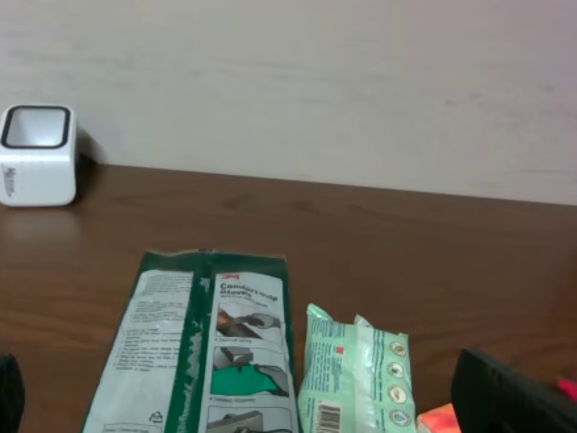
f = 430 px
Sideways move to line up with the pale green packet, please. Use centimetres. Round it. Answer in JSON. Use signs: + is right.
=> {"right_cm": 8}
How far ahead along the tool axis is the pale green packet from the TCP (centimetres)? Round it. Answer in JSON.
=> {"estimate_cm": 14}
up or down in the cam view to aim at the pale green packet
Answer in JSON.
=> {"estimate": "down"}
